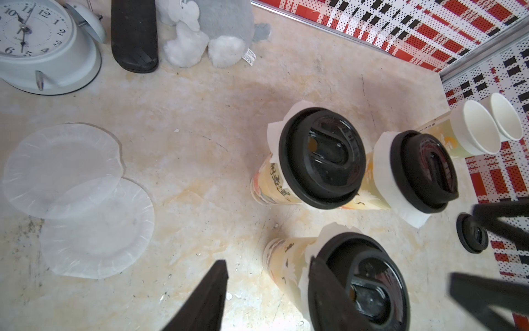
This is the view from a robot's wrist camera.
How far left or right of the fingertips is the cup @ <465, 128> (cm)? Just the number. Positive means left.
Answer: -30.4
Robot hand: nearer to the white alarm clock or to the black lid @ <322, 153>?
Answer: black lid
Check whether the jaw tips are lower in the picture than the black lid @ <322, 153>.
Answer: yes
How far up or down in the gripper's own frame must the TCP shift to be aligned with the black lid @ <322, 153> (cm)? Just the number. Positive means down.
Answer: -2.3
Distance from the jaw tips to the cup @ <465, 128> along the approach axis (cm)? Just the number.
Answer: 21.4
